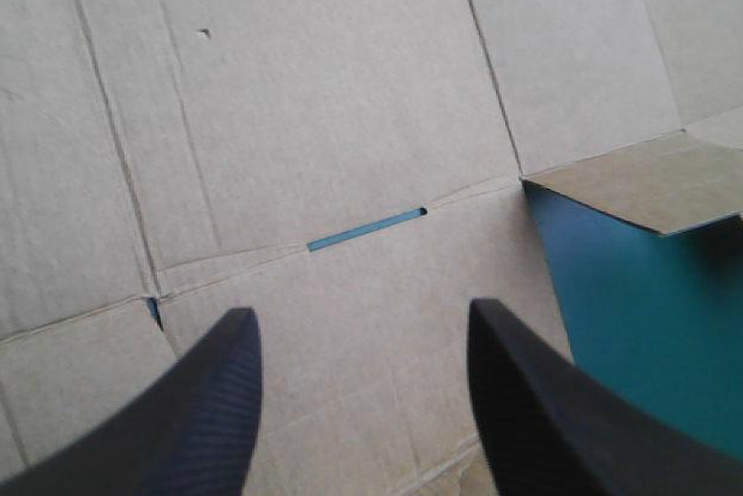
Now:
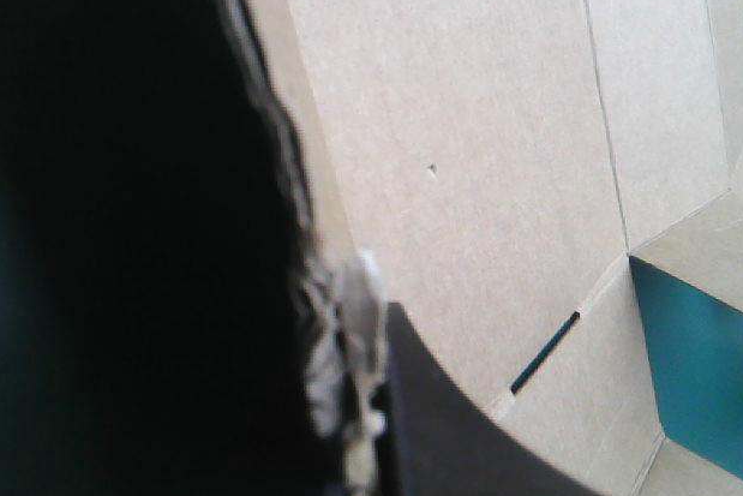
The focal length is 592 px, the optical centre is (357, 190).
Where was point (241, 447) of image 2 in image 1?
on the gripper
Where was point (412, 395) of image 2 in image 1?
on the gripper
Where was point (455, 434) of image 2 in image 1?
on the gripper
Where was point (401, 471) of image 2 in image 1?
on the gripper
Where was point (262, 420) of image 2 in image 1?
on the gripper
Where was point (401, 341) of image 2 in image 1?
on the gripper
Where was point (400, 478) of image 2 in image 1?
on the gripper
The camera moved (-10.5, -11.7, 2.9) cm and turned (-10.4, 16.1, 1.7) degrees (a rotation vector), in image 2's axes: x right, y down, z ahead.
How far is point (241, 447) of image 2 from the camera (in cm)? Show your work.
Same point in image 1: it moves with the camera, so can't triangulate
Depth ≈ 7.1 cm
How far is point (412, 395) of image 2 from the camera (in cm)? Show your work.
Same point in image 1: it moves with the camera, so can't triangulate
Depth ≈ 8.2 cm
